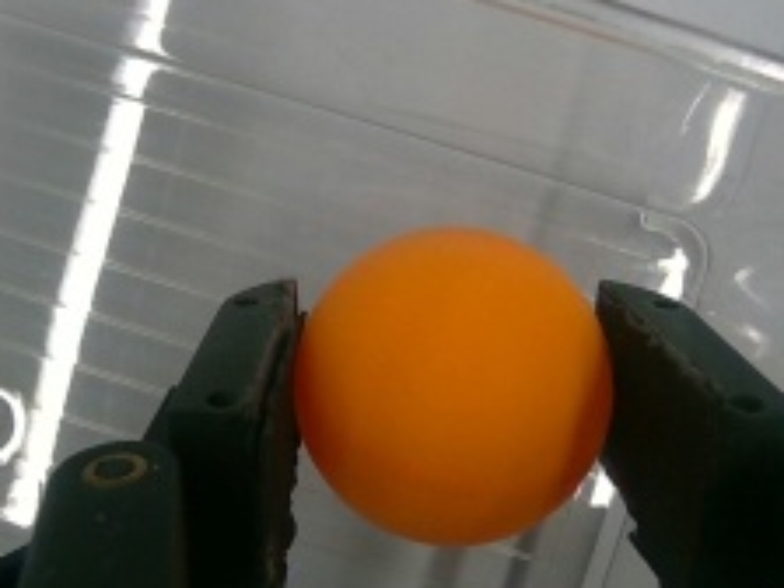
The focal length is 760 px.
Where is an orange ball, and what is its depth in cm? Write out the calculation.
Pixel: (449, 369)
Endpoints: (453, 229), (453, 544)
Size in pixels = 544 - 229 = 315 px
Actual size ~ 3.5 cm
Distance from the camera = focal length * actual size / size in pixels = 760 * 3.5 / 315 = 8.4 cm
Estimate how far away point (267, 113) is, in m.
0.15
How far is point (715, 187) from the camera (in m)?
0.15
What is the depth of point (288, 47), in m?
0.15
